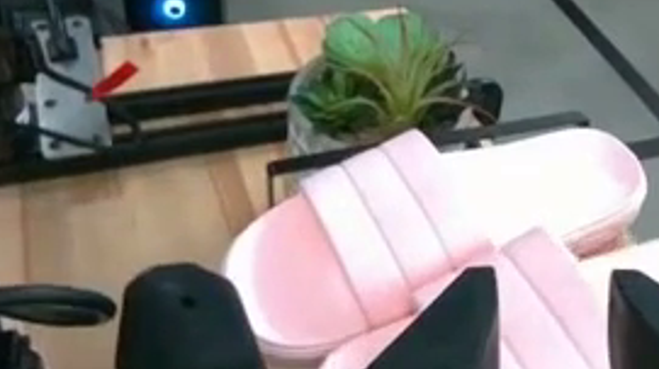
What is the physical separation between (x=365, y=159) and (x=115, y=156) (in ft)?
1.085

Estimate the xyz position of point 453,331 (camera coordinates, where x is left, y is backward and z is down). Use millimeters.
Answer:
(-13, -85, 16)

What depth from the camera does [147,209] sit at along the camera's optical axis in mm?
663

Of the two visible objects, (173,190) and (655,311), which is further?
(173,190)

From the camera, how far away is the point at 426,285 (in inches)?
14.25

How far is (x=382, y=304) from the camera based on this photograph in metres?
0.363

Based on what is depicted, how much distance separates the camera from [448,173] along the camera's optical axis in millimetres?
399

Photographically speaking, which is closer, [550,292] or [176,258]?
[550,292]

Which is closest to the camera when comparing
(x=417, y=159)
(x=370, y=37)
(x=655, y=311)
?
(x=655, y=311)

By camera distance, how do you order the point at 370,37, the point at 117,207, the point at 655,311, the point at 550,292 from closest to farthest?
the point at 655,311 < the point at 550,292 < the point at 370,37 < the point at 117,207

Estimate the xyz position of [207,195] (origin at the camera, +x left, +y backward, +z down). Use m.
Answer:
(0.094, -0.675, 0.008)

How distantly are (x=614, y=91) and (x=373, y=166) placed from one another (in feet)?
6.509

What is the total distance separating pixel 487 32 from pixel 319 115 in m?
1.946

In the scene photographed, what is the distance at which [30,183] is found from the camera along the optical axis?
679 millimetres

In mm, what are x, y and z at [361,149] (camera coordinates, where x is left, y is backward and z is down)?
(-22, -530, -23)

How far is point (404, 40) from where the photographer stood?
563mm

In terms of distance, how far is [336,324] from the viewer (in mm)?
371

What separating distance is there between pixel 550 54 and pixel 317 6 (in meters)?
0.721

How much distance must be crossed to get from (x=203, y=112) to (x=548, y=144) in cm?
36.5

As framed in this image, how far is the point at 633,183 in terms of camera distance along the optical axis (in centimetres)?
44.2

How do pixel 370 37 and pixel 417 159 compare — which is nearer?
pixel 417 159

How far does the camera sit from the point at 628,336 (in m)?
0.090

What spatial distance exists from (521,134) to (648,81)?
1.893 meters
